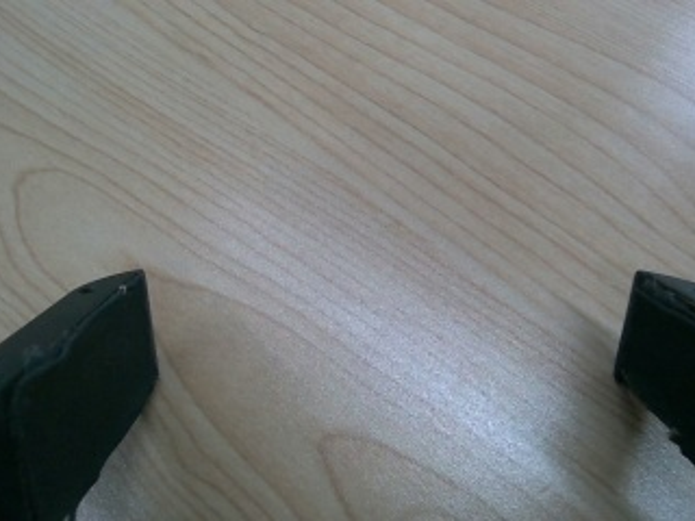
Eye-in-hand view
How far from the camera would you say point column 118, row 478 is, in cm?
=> 8.7
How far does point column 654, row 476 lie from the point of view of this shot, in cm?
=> 8.9
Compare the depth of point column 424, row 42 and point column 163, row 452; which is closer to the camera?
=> point column 163, row 452
